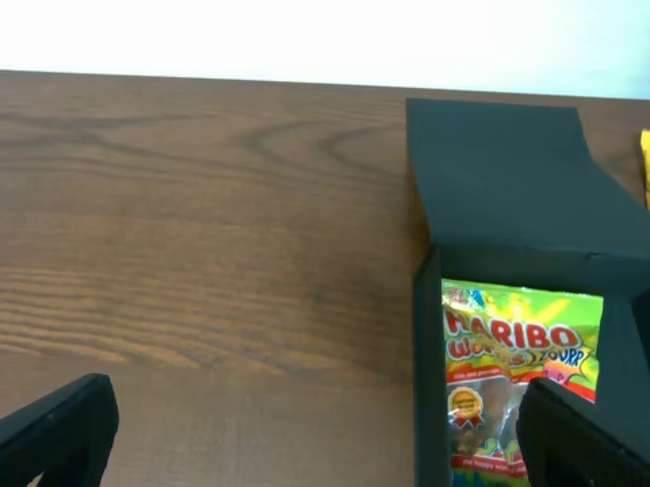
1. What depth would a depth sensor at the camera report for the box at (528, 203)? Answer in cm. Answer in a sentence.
In camera coordinates, the box at (528, 203) has a depth of 38.8 cm.
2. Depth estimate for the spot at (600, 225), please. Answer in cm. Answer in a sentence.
In camera coordinates, the spot at (600, 225) has a depth of 36.3 cm.
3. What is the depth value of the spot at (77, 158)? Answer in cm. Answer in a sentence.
The z-distance from the camera to the spot at (77, 158) is 47.1 cm.
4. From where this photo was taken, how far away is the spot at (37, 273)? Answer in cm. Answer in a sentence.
From the lens, the spot at (37, 273) is about 40.2 cm away.
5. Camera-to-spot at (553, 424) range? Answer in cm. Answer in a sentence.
The camera's distance to the spot at (553, 424) comes out to 8.3 cm.
